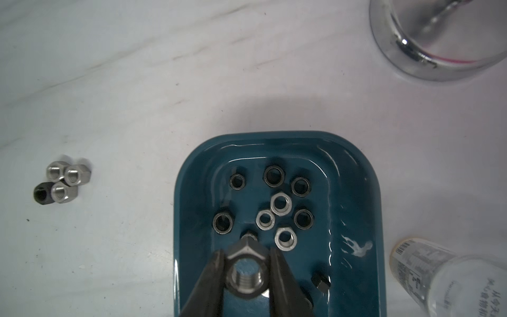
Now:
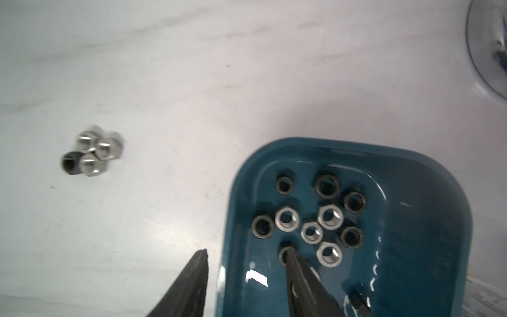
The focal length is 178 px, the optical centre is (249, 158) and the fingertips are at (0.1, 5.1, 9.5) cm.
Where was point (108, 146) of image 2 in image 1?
[77, 172]
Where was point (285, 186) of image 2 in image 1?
[238, 182]
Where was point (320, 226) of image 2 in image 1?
[272, 213]
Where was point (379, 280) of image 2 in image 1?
[335, 256]
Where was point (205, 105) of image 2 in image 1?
[161, 121]
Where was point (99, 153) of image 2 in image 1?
[68, 180]
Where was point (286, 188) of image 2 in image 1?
[240, 184]
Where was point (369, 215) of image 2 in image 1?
[317, 197]
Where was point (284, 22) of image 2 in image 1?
[221, 40]
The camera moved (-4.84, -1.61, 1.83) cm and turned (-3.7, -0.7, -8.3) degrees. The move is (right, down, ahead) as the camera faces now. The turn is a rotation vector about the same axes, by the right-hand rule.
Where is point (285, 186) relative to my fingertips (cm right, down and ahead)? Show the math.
In image 1: (238, 182)
Lens distortion: small
With the camera's turn undone = (238, 182) rotated by (3.7, 0.7, 8.3) degrees = (238, 169)
Parallax in x = 238 - 285 = -47 px
Pixels from centre = 238 - 249 = -11 px
Depth = (focal length * move right - pixels from centre * move ahead) / parallax = (178 * (-4.84) - (-11) * 1.83) / (-47) = (-861.52 - (-20.13)) / (-47) = -841.39 / (-47) = 17.9 cm
Right of the camera ≈ 3.6 cm
Down from the camera ≈ 2.6 cm
Offset = (right, down, depth) - fingertips = (3.6, 2.6, 17.9) - (0.1, 5.1, 9.5) = (3.5, -2.5, 8.4) cm
Is that point where the fingertips would close? no
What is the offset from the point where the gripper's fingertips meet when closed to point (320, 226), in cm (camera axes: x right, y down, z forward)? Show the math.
In image 1: (272, 213)
Lens distortion: small
With the camera's turn undone = (272, 213) rotated by (3.7, 0.7, 8.3) degrees = (267, 204)
Parallax in x = 267 - 320 = -53 px
Pixels from centre = 267 - 249 = 18 px
Depth = (focal length * move right - pixels from centre * move ahead) / parallax = (178 * (-4.84) - 18 * 1.83) / (-53) = (-861.52 - 32.94) / (-53) = -894.46 / (-53) = 16.9 cm
Right of the camera ≈ 6.8 cm
Down from the camera ≈ 6.0 cm
Offset = (right, down, depth) - fingertips = (6.8, 6.0, 16.9) - (0.1, 5.1, 9.5) = (6.7, 0.9, 7.4) cm
Is that point where the fingertips would close? no
